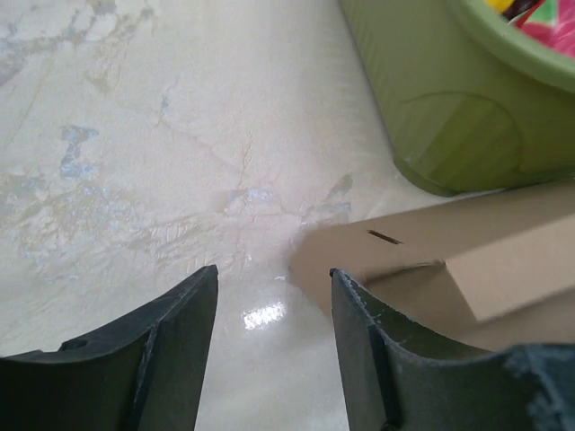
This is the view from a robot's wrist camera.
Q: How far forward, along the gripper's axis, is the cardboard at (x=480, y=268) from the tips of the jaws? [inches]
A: 0.3
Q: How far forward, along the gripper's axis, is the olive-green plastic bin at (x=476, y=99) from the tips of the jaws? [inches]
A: 4.5
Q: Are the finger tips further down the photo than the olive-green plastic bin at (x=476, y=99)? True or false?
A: true
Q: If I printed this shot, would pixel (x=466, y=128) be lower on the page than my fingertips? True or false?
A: false
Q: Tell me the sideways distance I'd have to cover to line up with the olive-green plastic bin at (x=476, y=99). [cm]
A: right by 12.1
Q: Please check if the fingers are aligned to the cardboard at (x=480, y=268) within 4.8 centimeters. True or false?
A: false
